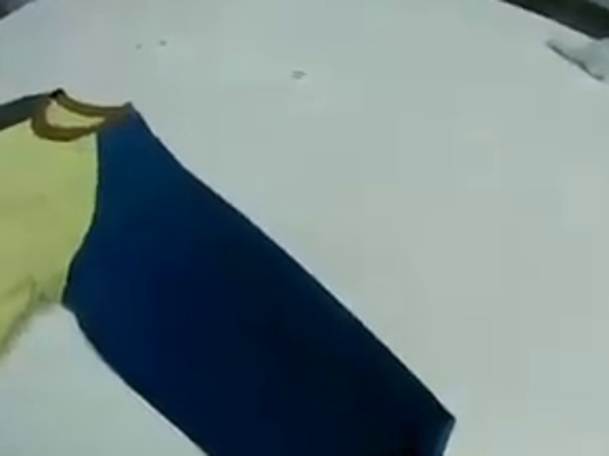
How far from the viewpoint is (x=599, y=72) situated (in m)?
0.592

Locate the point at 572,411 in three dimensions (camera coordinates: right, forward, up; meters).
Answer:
(0.168, 0.229, -0.119)

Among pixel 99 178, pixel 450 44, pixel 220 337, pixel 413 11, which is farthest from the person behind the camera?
pixel 413 11

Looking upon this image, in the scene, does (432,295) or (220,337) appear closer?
(220,337)

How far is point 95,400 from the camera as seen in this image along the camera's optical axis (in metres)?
0.232

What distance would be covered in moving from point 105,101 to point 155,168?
153mm

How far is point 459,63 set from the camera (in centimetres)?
54.2

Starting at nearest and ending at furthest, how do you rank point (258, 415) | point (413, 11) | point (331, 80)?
point (258, 415)
point (331, 80)
point (413, 11)

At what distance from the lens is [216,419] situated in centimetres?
21.6

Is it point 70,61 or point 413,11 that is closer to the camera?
point 70,61

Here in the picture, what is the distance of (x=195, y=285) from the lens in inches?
10.62

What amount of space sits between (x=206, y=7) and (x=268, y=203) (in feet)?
1.476

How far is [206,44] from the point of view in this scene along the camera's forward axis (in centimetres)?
52.7

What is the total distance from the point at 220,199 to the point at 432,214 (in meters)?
0.166

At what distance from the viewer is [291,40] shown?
1.779ft

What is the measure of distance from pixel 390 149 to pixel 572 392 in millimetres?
259

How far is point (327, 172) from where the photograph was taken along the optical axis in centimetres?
37.0

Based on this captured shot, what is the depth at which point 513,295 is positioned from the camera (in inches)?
11.49

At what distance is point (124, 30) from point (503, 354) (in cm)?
62.7

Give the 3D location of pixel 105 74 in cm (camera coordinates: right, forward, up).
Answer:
(-25.0, 47.8, 18.4)

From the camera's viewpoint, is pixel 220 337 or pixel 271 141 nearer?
pixel 220 337

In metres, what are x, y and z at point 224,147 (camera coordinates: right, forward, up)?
(-0.072, 0.386, 0.071)

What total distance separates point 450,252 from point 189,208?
7.79 inches
